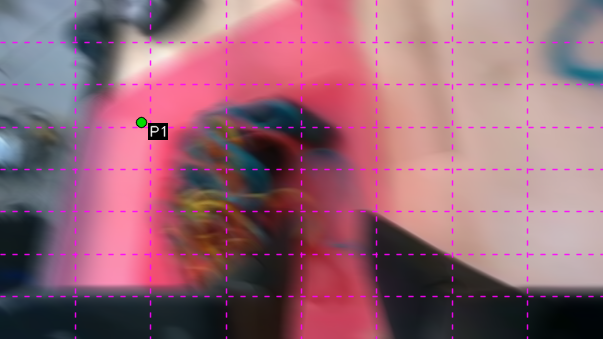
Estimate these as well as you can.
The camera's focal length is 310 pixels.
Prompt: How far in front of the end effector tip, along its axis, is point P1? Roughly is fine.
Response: Approximately 20 centimetres

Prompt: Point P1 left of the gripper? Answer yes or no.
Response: Yes

